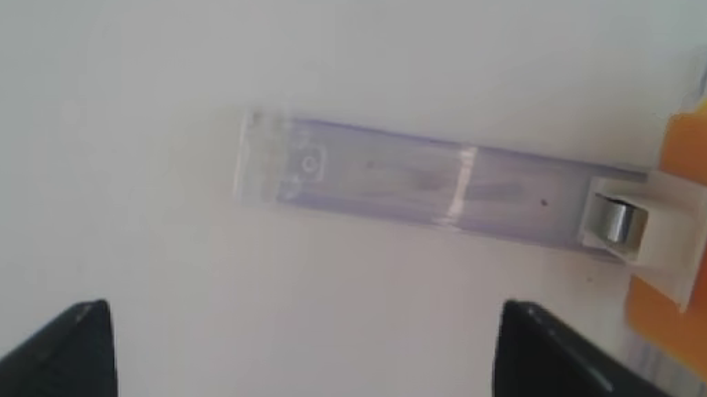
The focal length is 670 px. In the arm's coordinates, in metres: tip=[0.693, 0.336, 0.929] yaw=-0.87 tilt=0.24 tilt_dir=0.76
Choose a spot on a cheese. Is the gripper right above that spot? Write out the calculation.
Cheese: pixel (684, 167)
Going straight down, the gripper lands at: (304, 194)
Error right in the picture ≈ 0.131 m
Error up in the picture ≈ 0.013 m
Picture right, in the arm's axes = (cos(yaw), sin(yaw)) = (cos(-0.87), sin(-0.87)) = (0.645, -0.764)
Picture up, in the arm's axes = (-sin(yaw), cos(yaw)) = (0.764, 0.645)
Move = error right · picture right + error up · picture up = 0.131 · (0.645, -0.764) + 0.013 · (0.764, 0.645) = (0.094, -0.092) m
Target = tip + move = (0.693, 0.336) + (0.094, -0.092) = (0.787, 0.244) m
Length of the move = √(0.094² + (-0.092)²) = 0.132 m
Lined up (within 0.02 m)? 0.132 ≥ 0.02, so no
